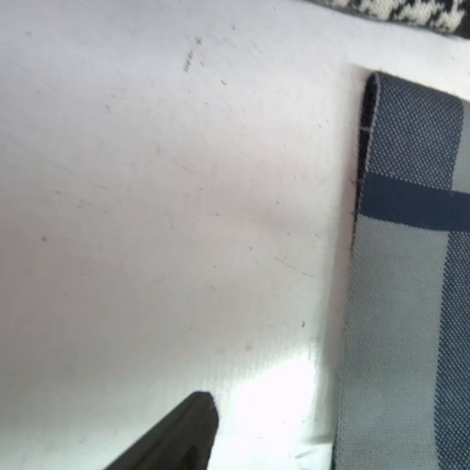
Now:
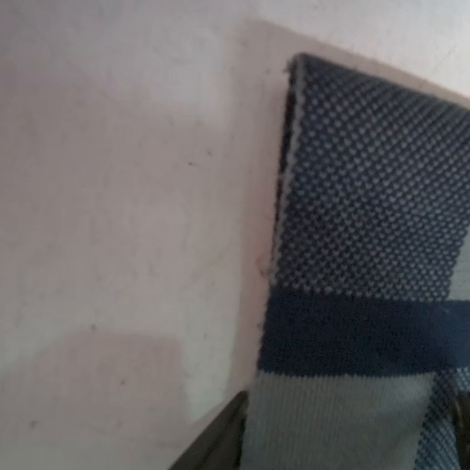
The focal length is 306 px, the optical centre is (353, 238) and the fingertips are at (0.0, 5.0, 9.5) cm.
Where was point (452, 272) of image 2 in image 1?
[452, 174]
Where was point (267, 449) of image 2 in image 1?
[364, 255]
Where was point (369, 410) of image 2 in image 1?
[414, 246]
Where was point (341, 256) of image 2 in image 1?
[397, 158]
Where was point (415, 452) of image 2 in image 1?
[442, 280]
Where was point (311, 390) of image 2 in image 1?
[384, 228]
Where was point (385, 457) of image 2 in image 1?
[426, 278]
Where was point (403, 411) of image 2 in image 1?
[433, 252]
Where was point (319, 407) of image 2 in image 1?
[389, 238]
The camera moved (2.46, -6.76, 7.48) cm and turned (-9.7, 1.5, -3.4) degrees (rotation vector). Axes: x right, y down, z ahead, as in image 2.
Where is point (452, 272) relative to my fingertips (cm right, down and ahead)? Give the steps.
Match in image 1: (452, 174)
Lens distortion: small
Corrected for the turn = (452, 174) rotated by (9.7, -1.5, 3.4) degrees = (453, 124)
Parallax in y = 124 - 272 = -148 px
Pixels from centre = 124 - 238 = -114 px
Depth = (focal length · move down - pixels from centre · move ahead) / parallax = (306 · (-6.76) - (-114) · 7.48) / (-148) = (-2068.56 - (-852.72)) / (-148) = -1215.84 / (-148) = 8.2 cm
Right of the camera = (x - centre x) · depth / focal length = (452 - 353) · 8.2 / 306 = 2.7 cm
Down from the camera = (y - centre y) · depth / focal length = (272 - 238) · 8.2 / 306 = 0.9 cm
From the fingertips = (right, down, depth) - fingertips = (2.7, 0.9, 8.2) - (0.0, 5.0, 9.5) = (2.7, -4.1, -1.3) cm
If I closed now, would that point be between the fingertips? no
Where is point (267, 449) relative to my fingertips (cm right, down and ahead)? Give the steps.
Match in image 1: (364, 255)
Lens distortion: small
Corrected for the turn = (364, 255) rotated by (9.7, -1.5, 3.4) degrees = (357, 203)
Parallax in y = 203 - 449 = -246 px
Pixels from centre = 203 - 238 = -35 px
Depth = (focal length · move down - pixels from centre · move ahead) / parallax = (306 · (-6.76) - (-35) · 7.48) / (-246) = (-2068.56 - (-261.8)) / (-246) = -1806.76 / (-246) = 7.3 cm
Right of the camera ≈ -2.1 cm
Down from the camera ≈ 4.8 cm
From the fingertips = (right, down, depth) - fingertips = (-2.1, 4.8, 7.3) - (0.0, 5.0, 9.5) = (-2.1, -0.2, -2.2) cm
If I closed now, would that point be between the fingertips? maybe
